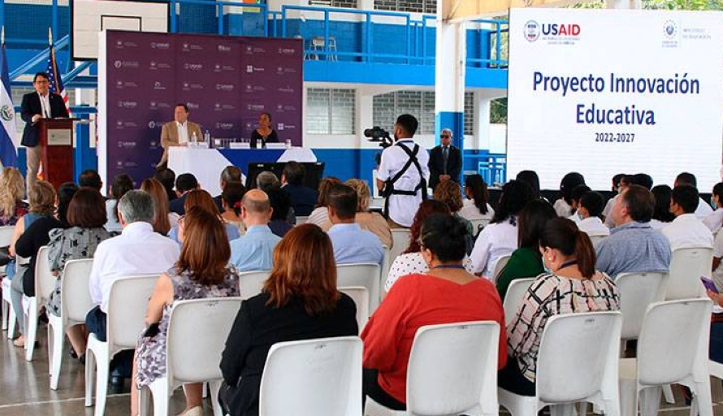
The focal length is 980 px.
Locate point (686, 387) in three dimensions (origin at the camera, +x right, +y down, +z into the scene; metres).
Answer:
(1.73, 0.95, 5.18)

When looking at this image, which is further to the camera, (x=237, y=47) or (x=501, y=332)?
(x=237, y=47)

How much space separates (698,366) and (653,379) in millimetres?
238

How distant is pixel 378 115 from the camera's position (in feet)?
70.8

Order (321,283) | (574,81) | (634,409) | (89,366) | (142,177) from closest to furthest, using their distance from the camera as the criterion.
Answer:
(321,283) < (634,409) < (89,366) < (574,81) < (142,177)

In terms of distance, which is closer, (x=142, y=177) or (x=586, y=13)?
(x=586, y=13)

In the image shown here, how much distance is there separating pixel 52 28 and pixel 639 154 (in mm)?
10505

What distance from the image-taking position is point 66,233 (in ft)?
17.7

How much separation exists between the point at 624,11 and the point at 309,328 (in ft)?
25.9

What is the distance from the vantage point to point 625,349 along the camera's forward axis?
5544mm

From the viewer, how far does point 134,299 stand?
177 inches

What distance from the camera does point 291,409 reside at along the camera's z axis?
324 centimetres

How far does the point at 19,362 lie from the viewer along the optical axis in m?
5.93

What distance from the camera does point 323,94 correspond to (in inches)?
826

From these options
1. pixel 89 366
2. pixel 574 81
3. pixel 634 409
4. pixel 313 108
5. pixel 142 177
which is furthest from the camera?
pixel 313 108

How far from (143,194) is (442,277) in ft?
6.20

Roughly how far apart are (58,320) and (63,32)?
13463 mm

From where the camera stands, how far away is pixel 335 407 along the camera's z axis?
3.34m

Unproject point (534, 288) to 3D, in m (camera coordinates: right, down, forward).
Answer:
(0.67, 0.31, 3.80)

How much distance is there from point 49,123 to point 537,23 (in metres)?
5.51

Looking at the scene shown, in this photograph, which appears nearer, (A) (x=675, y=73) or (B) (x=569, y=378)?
(B) (x=569, y=378)

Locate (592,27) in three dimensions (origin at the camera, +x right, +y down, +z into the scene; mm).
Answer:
(2395, -1873, 10127)

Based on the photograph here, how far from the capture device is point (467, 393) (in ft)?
11.7
